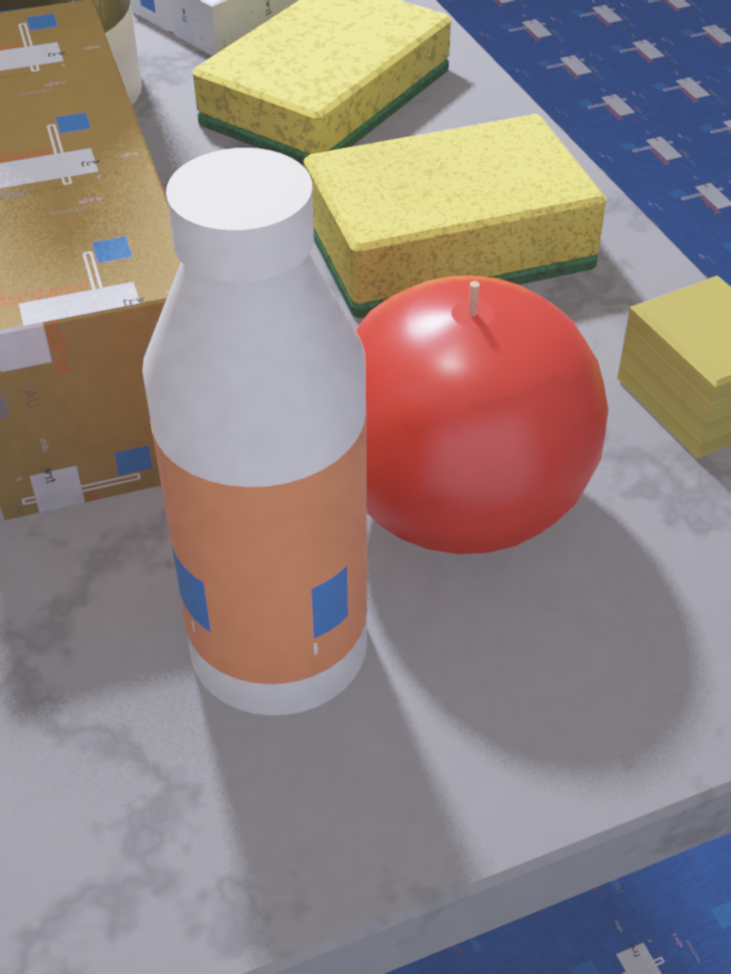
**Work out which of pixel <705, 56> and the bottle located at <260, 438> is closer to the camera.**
The bottle located at <260, 438>

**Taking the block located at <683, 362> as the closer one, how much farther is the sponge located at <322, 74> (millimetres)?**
137 mm

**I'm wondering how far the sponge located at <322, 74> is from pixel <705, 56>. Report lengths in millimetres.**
2175 mm

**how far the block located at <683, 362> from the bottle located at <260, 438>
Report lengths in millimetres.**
185 mm

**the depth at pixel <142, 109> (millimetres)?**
588 mm

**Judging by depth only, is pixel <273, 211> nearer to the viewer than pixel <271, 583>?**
Yes

